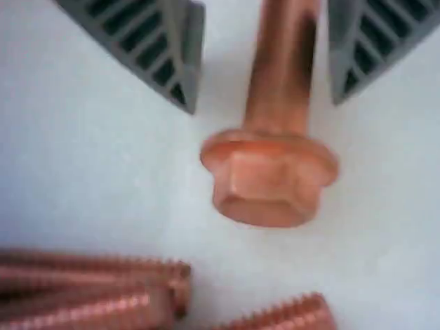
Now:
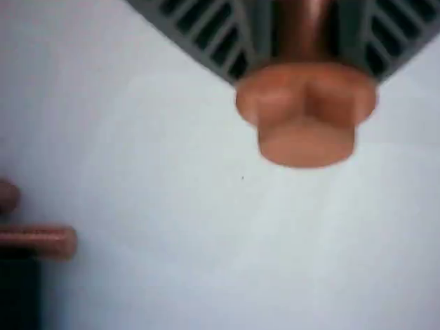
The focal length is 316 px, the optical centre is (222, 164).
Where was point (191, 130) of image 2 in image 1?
[31, 162]
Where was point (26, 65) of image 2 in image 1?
out of view
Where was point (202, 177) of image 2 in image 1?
[75, 219]
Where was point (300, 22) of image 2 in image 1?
moved
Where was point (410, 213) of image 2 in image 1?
[382, 173]
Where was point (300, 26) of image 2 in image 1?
moved
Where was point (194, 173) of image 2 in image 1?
[62, 217]
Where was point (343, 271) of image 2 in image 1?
[317, 282]
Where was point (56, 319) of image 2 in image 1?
out of view
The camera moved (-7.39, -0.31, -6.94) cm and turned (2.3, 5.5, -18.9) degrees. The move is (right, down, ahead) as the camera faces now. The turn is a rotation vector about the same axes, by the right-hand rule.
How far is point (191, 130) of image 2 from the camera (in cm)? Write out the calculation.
In image 1: (31, 162)
Lens distortion: small
Without the rotation = (31, 162) rotated by (-2.3, -5.5, 18.9) degrees = (-2, 104)
Shift in x = -2 - 191 = -193 px
Pixels from centre = -2 - 222 = -224 px
Depth = (focal length × move right - pixels from centre × move ahead) / shift = (316 × (-7.39) - (-224) × (-6.94)) / (-193) = (-2335.24 - 1554.56) / (-193) = -3889.8 / (-193) = 20.2 cm
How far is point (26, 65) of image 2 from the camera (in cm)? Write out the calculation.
In image 1: out of view, so can't triangulate
Depth ≈ 19.8 cm
